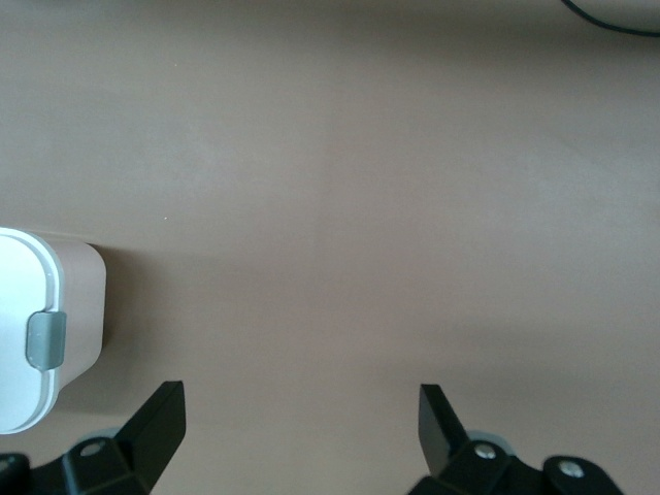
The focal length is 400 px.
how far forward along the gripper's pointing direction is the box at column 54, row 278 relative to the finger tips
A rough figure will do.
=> 29 centimeters
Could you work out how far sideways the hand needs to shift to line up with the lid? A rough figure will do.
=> left: 31 centimeters
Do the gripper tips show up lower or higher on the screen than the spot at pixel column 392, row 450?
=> higher
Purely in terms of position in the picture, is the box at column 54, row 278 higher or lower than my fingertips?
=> higher
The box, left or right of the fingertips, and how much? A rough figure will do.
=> left: 30 centimeters
